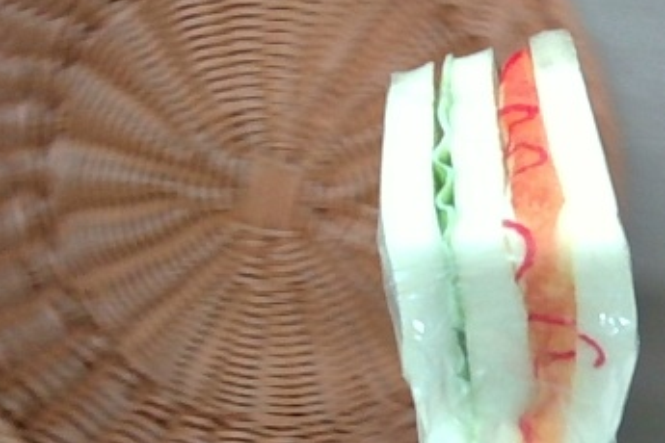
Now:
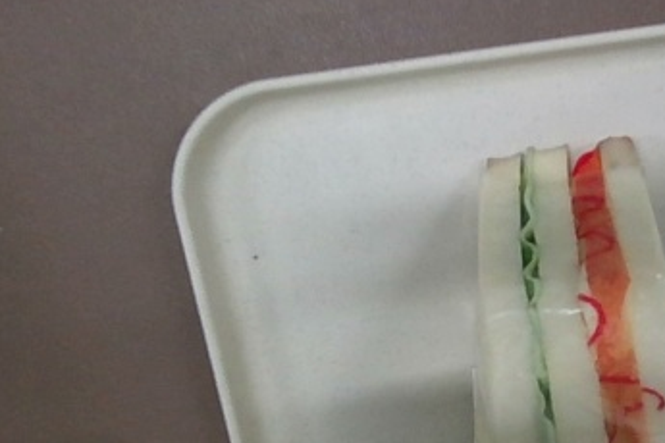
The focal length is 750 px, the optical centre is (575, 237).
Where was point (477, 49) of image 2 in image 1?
out of view
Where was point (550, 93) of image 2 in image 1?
out of view
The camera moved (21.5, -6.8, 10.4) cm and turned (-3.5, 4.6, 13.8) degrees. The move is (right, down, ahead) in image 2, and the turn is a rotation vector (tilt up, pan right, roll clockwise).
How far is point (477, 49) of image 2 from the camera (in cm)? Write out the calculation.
In image 1: out of view, so can't triangulate
Depth by eye ≈ 23.3 cm
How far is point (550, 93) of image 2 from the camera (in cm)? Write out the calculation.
In image 1: out of view, so can't triangulate
Depth by eye ≈ 23.5 cm
